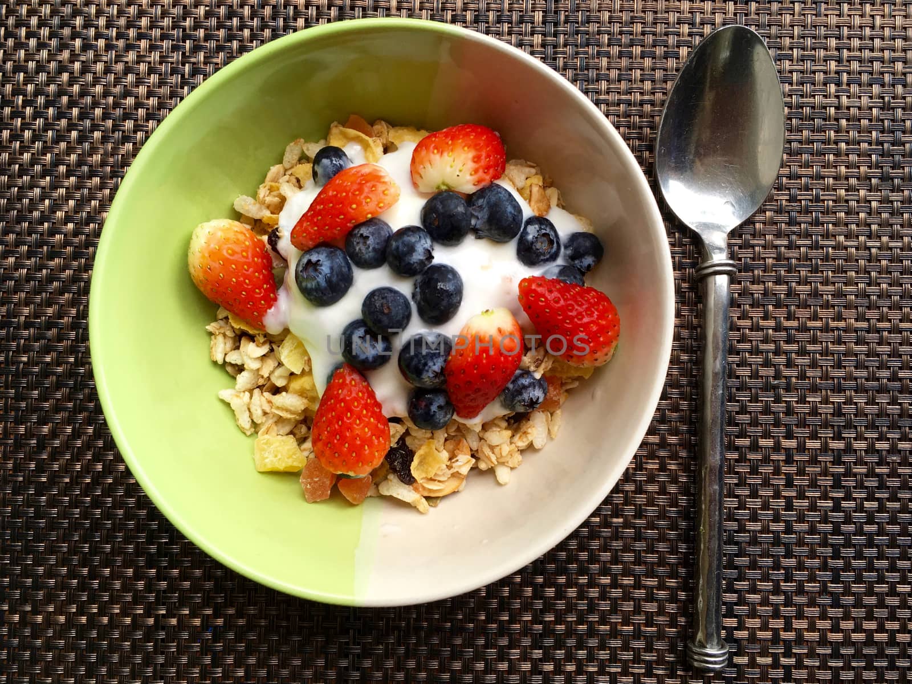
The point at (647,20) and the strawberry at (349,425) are 15.5 cm apart.
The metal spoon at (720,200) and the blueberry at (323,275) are 12.4 cm apart.
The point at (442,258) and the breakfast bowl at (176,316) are 7.8 cm apart.
